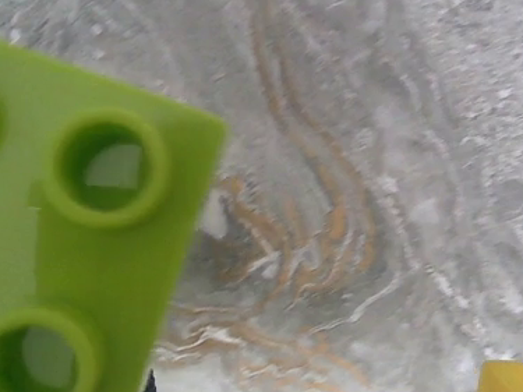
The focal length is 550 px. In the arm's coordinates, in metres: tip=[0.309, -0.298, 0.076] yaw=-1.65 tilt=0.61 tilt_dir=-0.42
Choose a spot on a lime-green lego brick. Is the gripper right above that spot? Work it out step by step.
Lime-green lego brick: at (7, 227)
Spot straight below the gripper: (263, 338)
Offset right in the image ≈ -0.037 m
Offset up in the image ≈ 0.025 m
Image right, in the arm's axes = (cos(yaw), sin(yaw)) = (cos(-1.65), sin(-1.65)) = (-0.079, -0.997)
Image up, in the arm's axes = (-sin(yaw), cos(yaw)) = (0.997, -0.079)
Move = offset right × image right + offset up × image up = -0.037 × (-0.079, -0.997) + 0.025 × (0.997, -0.079) = (0.028, 0.035) m
Target = tip + move = (0.309, -0.298) + (0.028, 0.035) = (0.337, -0.263) m
Length of the move = √(0.028² + 0.035²) = 0.045 m
Lined up (within 0.02 m)? 0.045 ≥ 0.02, so no
